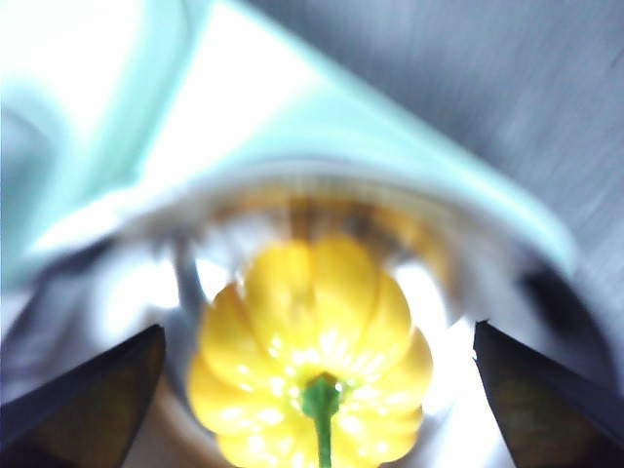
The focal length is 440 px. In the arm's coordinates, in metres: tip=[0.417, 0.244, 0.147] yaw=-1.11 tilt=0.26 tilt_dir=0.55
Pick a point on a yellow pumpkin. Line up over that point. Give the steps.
Yellow pumpkin: at (314, 364)
Going straight down, the gripper lands at: (323, 329)
Gap right in the image: about -0.002 m
Gap up in the image: about -0.010 m
Image right, in the arm's axes = (cos(yaw), sin(yaw)) = (cos(-1.11), sin(-1.11)) = (0.445, -0.896)
Image up, in the arm's axes = (-sin(yaw), cos(yaw)) = (0.896, 0.445)
Move = gap right * image right + gap up * image up = -0.002 * (0.445, -0.896) + (-0.010) * (0.896, 0.445) = (-0.010, -0.003) m
Target = tip + move = (0.417, 0.244) + (-0.010, -0.003) = (0.407, 0.241) m
Length of the move = sqrt((-0.010)^2 + (-0.003)^2) = 0.010 m
Lined up before the move (within 0.02 m)? 0.010 < 0.02, so yes
